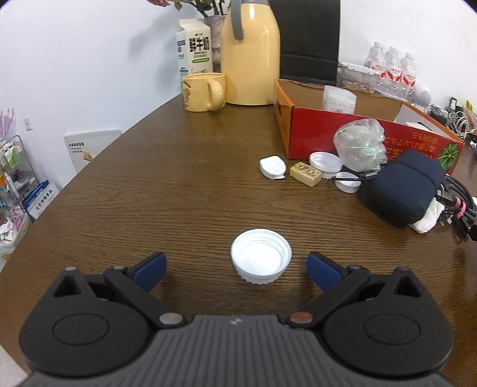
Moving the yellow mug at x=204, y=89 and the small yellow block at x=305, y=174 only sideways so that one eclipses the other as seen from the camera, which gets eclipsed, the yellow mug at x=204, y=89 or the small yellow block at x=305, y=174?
the yellow mug

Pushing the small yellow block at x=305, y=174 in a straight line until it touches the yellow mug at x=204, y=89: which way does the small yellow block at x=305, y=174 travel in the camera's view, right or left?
left

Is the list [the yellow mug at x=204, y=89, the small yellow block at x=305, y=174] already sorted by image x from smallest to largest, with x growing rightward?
yes

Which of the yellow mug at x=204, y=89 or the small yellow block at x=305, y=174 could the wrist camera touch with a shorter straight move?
the small yellow block

